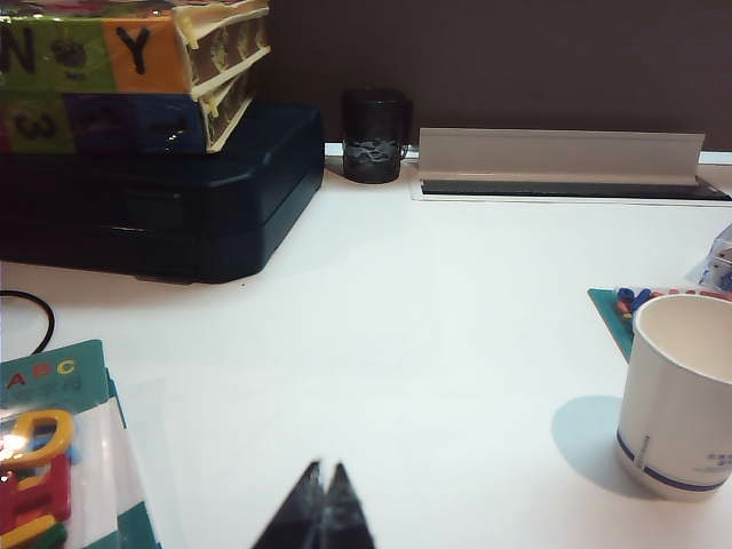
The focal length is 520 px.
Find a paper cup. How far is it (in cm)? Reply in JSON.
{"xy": [681, 395], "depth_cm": 23.0}
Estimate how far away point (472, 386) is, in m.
0.334
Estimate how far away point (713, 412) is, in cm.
22.6
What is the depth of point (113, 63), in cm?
37.8
